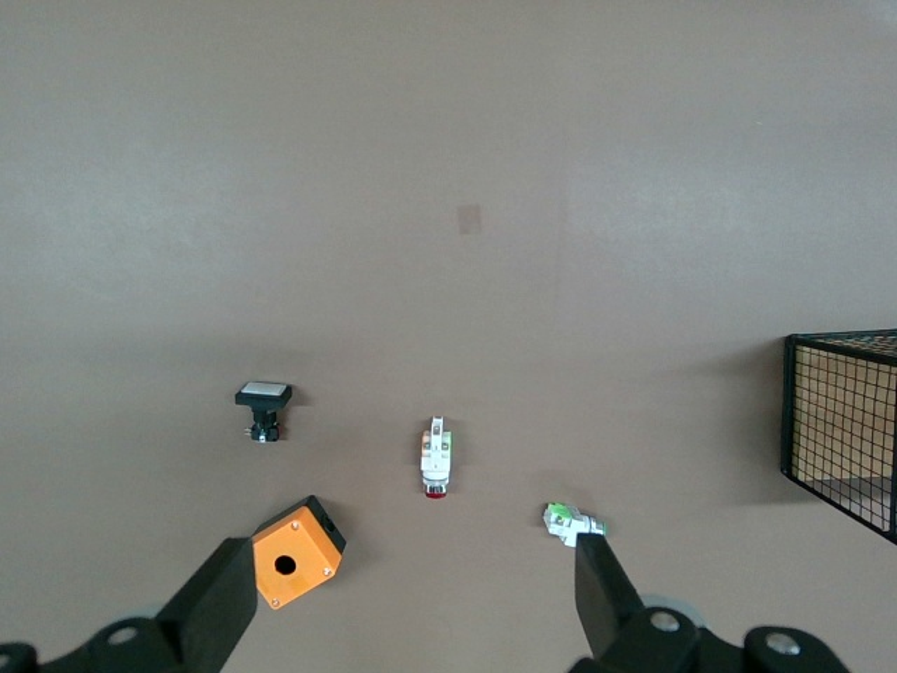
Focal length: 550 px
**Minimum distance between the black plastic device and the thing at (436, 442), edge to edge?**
6 inches

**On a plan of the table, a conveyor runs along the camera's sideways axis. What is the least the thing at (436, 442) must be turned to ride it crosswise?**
4 degrees

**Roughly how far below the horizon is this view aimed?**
82 degrees

